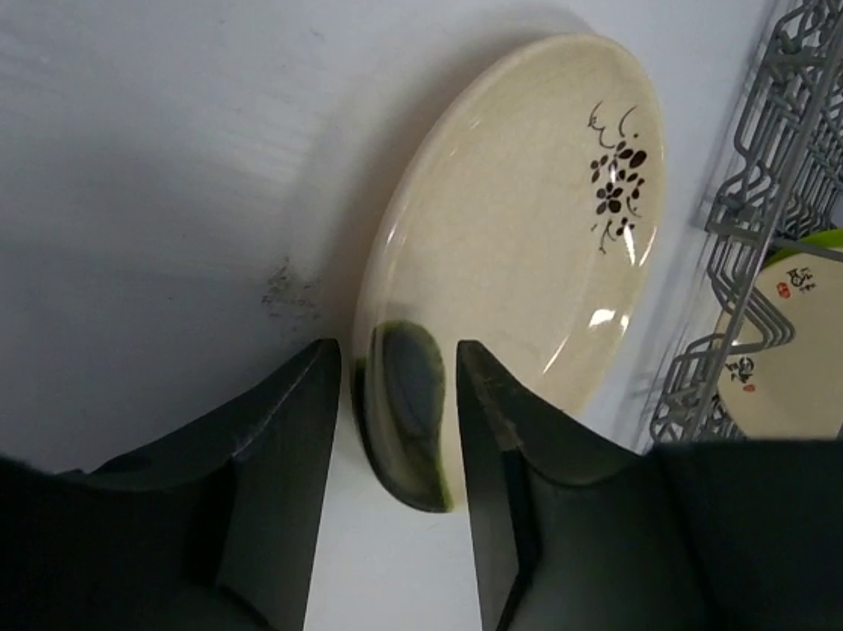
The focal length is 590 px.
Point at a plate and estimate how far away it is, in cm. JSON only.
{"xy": [517, 234], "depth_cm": 19.2}
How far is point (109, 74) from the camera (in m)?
0.096
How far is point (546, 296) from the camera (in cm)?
21.8
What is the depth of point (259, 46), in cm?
11.3
